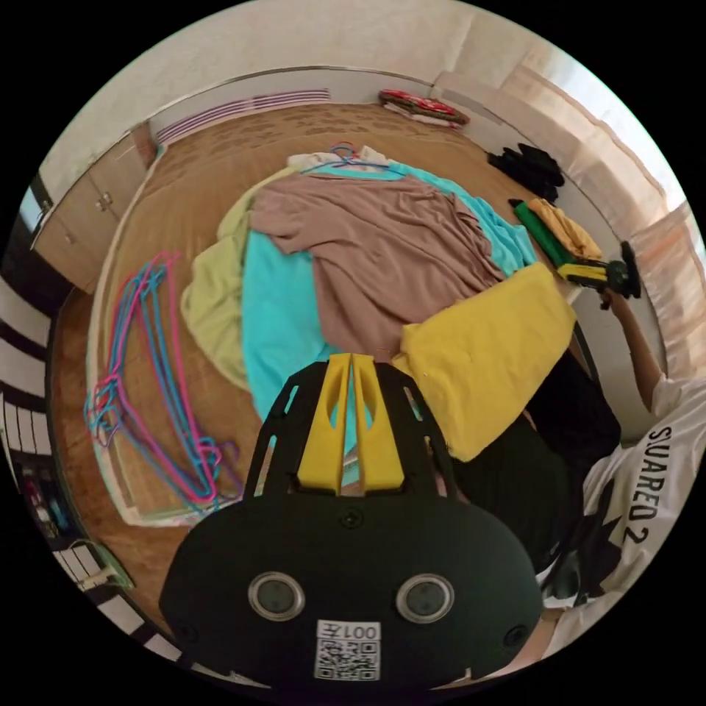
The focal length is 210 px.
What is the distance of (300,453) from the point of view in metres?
0.07

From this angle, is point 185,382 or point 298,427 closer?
point 298,427

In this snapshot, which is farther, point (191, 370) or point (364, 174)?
point (364, 174)

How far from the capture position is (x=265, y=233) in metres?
0.32

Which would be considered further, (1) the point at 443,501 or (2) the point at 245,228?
(2) the point at 245,228

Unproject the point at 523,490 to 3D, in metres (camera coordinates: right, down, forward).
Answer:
(0.268, 0.213, 0.225)

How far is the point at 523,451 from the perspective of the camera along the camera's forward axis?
0.831ft

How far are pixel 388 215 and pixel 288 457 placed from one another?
487mm

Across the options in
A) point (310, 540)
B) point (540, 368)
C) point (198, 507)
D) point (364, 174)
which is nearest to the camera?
point (310, 540)

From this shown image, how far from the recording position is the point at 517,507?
221 mm

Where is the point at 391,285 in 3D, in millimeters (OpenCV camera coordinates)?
(55, -117, 319)

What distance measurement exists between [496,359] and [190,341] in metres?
0.50

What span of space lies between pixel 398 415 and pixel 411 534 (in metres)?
0.05

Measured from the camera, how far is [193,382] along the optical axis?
28.0 centimetres

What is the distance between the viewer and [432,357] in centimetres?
25.0

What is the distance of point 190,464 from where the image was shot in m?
0.23

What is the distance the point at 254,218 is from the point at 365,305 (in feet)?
1.03

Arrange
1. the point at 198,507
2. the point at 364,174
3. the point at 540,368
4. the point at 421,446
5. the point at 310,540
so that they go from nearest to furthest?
the point at 310,540
the point at 421,446
the point at 198,507
the point at 540,368
the point at 364,174

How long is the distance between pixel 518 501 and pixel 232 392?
494mm

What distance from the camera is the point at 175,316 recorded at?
0.30 metres

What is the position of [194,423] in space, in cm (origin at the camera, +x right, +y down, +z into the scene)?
(-26.3, 10.5, 26.3)

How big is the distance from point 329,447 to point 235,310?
0.30 m

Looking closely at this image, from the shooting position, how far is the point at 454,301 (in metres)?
0.34
